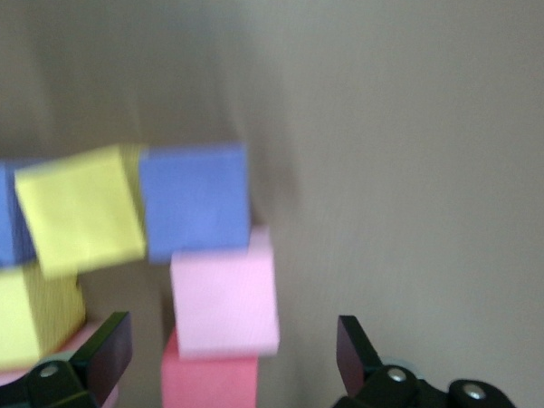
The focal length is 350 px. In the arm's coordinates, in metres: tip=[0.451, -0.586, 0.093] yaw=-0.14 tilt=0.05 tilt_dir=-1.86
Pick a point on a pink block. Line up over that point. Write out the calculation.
Pink block: at (196, 386)
Where the gripper would land: (240, 298)
Offset right in the image ≈ -0.027 m
Offset up in the image ≈ -0.054 m
Image right, in the arm's axes = (cos(yaw), sin(yaw)) = (cos(-0.14), sin(-0.14)) = (0.990, -0.140)
Image up, in the arm's axes = (-sin(yaw), cos(yaw)) = (0.140, 0.990)
Move = offset right · image right + offset up · image up = -0.027 · (0.990, -0.140) + (-0.054) · (0.140, 0.990) = (-0.034, -0.050) m
New position = tip + move = (0.451, -0.586) + (-0.034, -0.050) = (0.417, -0.636) m
Distance to move = √((-0.034)² + (-0.050)²) = 0.060 m
Lined up before the move (within 0.02 m)? 0.060 ≥ 0.02, so no
